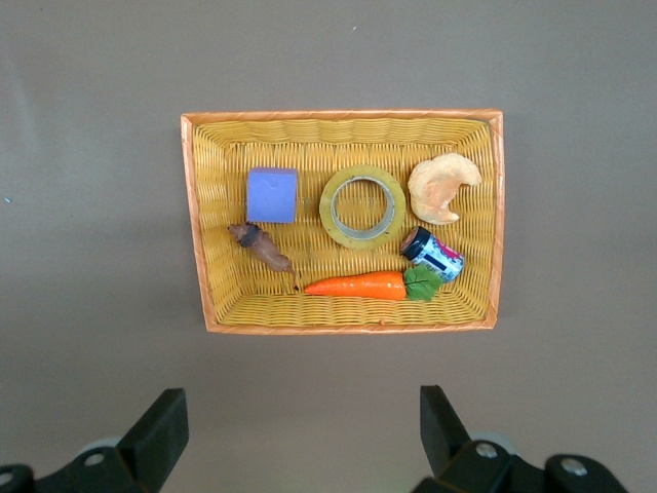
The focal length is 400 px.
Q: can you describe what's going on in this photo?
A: a yellow wicker basket sits on a plain grey surface, seen from above. inside are a blue block, a roll of tape, a carrot, a toy mouse or rat, a small jar with a dark lid and a curved piece that looks like bread. two black gripper fingers poke in at the bottom of the frame.
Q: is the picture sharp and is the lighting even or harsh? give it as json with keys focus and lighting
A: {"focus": "sharp", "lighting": "even"}
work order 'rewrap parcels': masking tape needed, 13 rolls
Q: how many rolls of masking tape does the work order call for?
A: the work order calls for 13 rolls.
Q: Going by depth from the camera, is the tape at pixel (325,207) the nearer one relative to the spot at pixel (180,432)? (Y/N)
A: N.
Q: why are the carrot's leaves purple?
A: they're not, they're green
